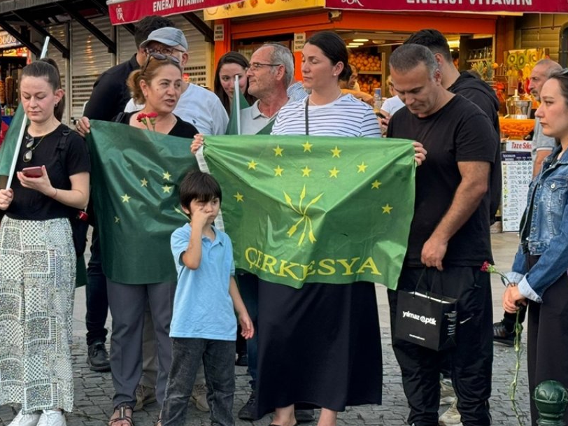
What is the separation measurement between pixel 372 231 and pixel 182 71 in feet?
4.88

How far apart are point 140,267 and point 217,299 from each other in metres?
0.62

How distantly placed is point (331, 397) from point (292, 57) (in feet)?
7.34

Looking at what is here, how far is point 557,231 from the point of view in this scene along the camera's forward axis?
172 inches

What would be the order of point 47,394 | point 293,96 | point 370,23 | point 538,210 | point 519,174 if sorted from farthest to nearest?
point 370,23 → point 519,174 → point 293,96 → point 47,394 → point 538,210

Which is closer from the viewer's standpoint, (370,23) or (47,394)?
(47,394)

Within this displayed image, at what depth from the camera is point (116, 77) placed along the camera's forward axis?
6639 millimetres

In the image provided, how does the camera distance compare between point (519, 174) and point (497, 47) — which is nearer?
point (519, 174)

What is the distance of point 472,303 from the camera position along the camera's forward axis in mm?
4980

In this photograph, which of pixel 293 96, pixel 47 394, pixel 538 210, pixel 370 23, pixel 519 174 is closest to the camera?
pixel 538 210

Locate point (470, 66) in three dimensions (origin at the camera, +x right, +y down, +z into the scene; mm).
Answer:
(2765, -2180, 15860)

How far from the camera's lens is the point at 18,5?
2031cm

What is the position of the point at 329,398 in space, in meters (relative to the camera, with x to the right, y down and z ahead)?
(0.22, 0.89, 5.14)

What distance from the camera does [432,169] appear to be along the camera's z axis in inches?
196

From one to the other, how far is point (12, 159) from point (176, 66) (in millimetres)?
1005

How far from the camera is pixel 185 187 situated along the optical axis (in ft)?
16.6

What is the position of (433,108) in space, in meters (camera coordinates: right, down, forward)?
(0.69, -0.49, 4.96)

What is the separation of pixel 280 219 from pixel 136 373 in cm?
117

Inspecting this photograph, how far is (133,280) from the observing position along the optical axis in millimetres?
5527

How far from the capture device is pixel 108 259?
5.63 meters

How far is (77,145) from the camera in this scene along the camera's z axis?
17.3ft

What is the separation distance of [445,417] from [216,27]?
12183 mm

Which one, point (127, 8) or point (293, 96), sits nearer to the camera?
point (293, 96)
